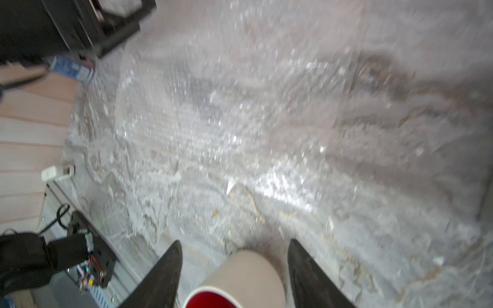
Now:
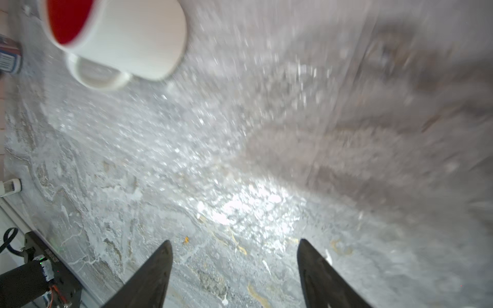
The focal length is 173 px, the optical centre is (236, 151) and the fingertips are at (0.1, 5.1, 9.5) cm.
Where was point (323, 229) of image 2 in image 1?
[327, 200]
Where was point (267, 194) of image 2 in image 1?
[284, 174]
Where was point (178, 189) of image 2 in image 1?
[212, 171]
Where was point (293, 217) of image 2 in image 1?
[304, 191]
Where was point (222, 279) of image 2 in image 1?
[244, 244]
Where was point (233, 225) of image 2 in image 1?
[255, 199]
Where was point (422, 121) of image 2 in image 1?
[398, 120]
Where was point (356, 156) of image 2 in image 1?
[351, 144]
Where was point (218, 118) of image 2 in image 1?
[249, 116]
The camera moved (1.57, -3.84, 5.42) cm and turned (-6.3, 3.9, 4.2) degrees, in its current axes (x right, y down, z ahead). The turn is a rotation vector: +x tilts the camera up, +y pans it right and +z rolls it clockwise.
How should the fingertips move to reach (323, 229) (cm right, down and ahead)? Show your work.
In image 1: (327, 200)
Lens distortion: small
With the camera's turn undone = (327, 200) rotated by (6.3, -3.9, -4.2) degrees = (313, 173)
Shift in y = 173 − 229 = -56 px
Pixels from centre = 173 − 151 = 22 px
Depth = (focal length × move down − pixels from centre × move ahead) / shift = (173 × (-3.84) − 22 × 5.42) / (-56) = (-664.32 − 119.24) / (-56) = -783.56 / (-56) = 14.0 cm
Right of the camera ≈ 7.1 cm
Down from the camera ≈ 5.9 cm
From the fingertips = (right, down, depth) − fingertips = (7.1, 5.9, 14.0) − (0.1, 5.1, 9.5) = (7.0, 0.8, 4.5) cm
If I closed now, would that point be between the fingertips? no
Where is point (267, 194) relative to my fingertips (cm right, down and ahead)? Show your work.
In image 1: (284, 174)
Lens distortion: small
With the camera's turn undone = (284, 174) rotated by (6.3, -3.9, -4.2) degrees = (272, 152)
Shift in y = 152 − 194 = -42 px
Pixels from centre = 152 − 151 = 1 px
Depth = (focal length × move down − pixels from centre × move ahead) / shift = (173 × (-3.84) − 1 × 5.42) / (-42) = (-664.32 − 5.42) / (-42) = -669.74 / (-42) = 15.9 cm
Right of the camera ≈ 2.8 cm
Down from the camera ≈ 3.7 cm
From the fingertips = (right, down, depth) − fingertips = (2.8, 3.7, 15.9) − (0.1, 5.1, 9.5) = (2.7, -1.4, 6.4) cm
If I closed now, would that point be between the fingertips? no
